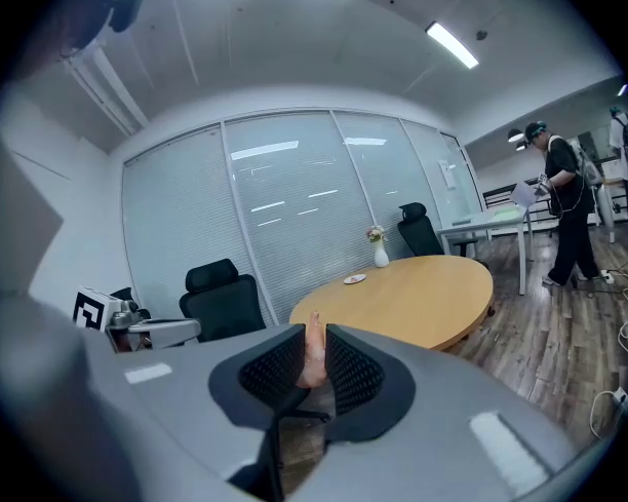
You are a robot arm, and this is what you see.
Q1. What's the depth to the flower vase at pixel (x=380, y=254), in meters?
A1. 1.11 meters

Q2. Estimate depth: the plate at pixel (x=355, y=279). Answer in meters.
A2. 1.03 meters

Q3. Depth to the point at (x=367, y=124), please. Answer in meters.
A3. 1.49 meters

Q4. Camera distance of the point at (x=230, y=299), in meters?
A4. 0.92 meters

Q5. Depth estimate for the point at (x=364, y=120), please. Answer in meters.
A5. 1.49 meters

Q6. How much is the distance from the plate at pixel (x=355, y=279) to the flower vase at pixel (x=380, y=254), in meters?
A6. 0.29 meters

Q7. Please verify whether the lens is less than 3 meters from the point at (x=457, y=224). Write 1 for yes and 0 for no.
A7. 1

